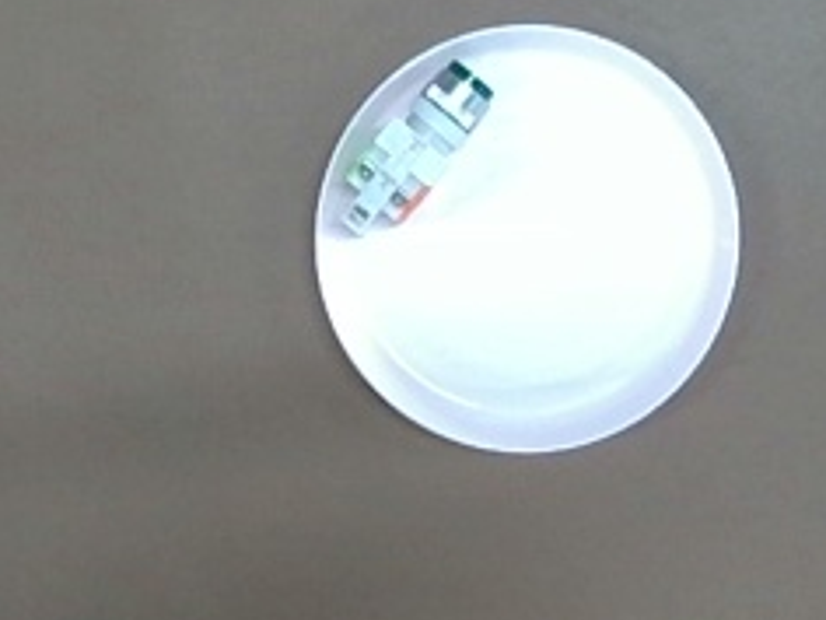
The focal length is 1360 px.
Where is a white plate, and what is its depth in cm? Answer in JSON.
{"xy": [537, 295], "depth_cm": 60.5}
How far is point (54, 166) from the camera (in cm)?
60.6
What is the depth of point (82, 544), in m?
0.638
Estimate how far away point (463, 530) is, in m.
0.630
